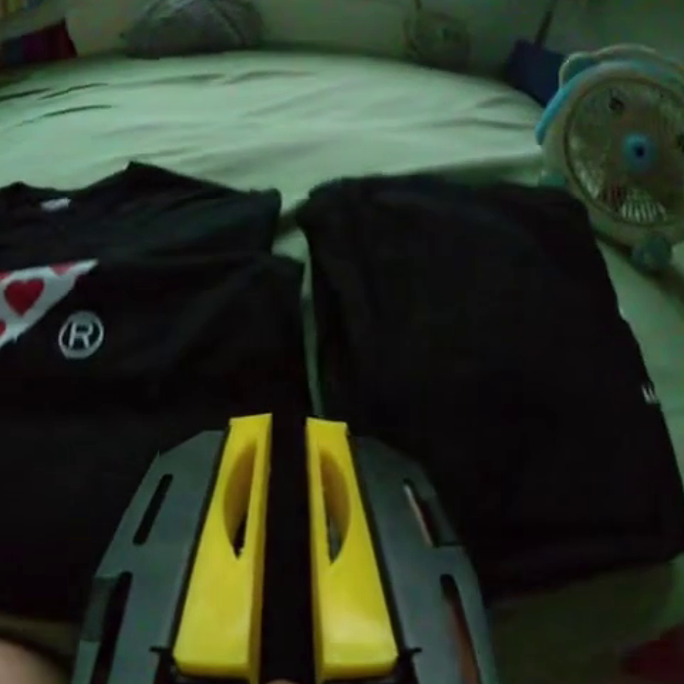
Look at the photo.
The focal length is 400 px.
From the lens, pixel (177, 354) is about 11 inches away.
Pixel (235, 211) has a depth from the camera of 16 inches.
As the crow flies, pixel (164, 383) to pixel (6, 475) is 5 inches.
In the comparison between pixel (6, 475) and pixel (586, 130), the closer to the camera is pixel (6, 475).
